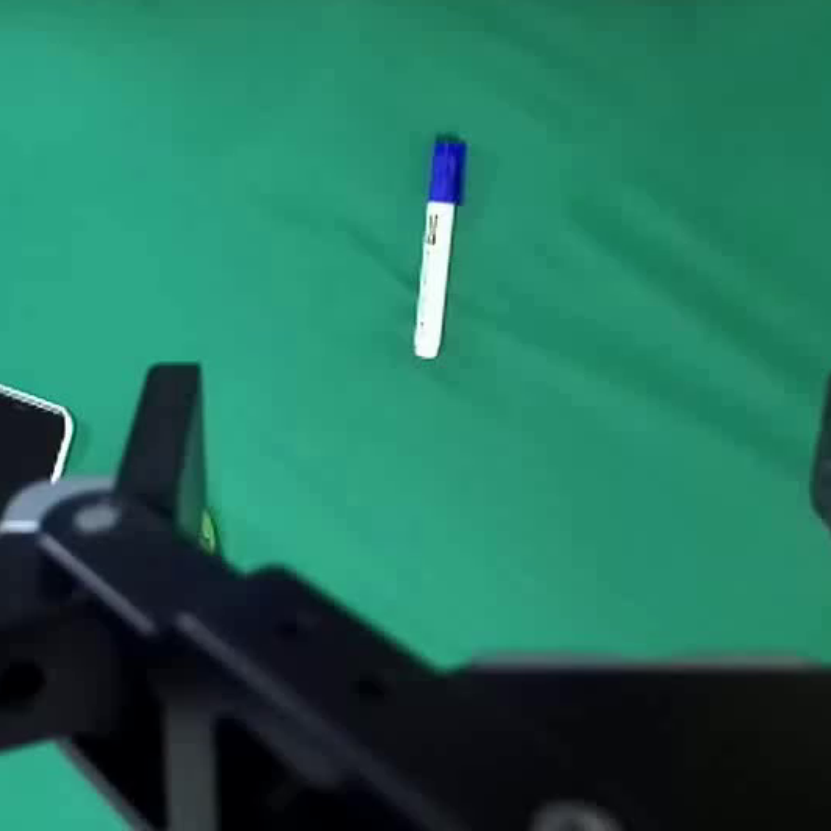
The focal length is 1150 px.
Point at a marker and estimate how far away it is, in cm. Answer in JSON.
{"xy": [445, 169], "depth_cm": 68.8}
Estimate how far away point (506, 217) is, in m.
0.698
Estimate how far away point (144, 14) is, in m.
0.706
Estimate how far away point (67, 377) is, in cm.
74.6
